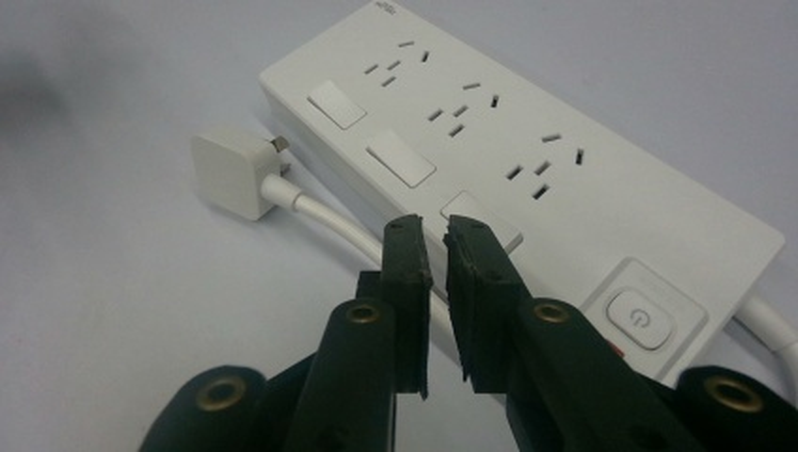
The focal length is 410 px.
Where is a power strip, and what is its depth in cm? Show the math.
Location: (445, 136)
Edges: (281, 60), (722, 327)
Size in pixels = √((722 - 281)² + (327 - 60)²) = 516 px
True size ≈ 21.4 cm
Distance from the camera = focal length · true size / size in pixels = 410 · 21.4 / 516 = 17.0 cm
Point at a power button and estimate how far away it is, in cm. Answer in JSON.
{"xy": [644, 322], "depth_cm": 12.5}
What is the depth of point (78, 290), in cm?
18.4
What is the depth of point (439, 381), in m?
0.150
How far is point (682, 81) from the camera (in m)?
0.205
